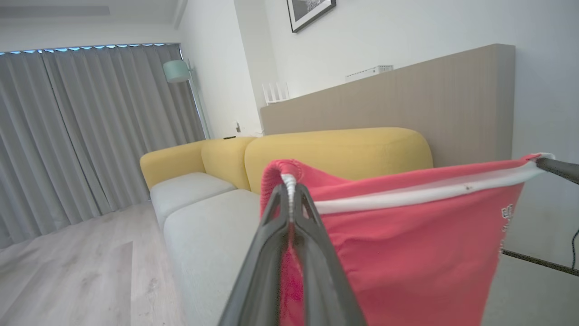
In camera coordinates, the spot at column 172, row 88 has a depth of 3.04 m.
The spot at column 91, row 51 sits 2.50 m from the camera.
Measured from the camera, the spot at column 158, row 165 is 2.33 m away.
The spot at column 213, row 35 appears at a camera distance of 2.06 m.
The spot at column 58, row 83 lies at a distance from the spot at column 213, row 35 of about 1.94 m.
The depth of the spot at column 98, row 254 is 1.70 m.
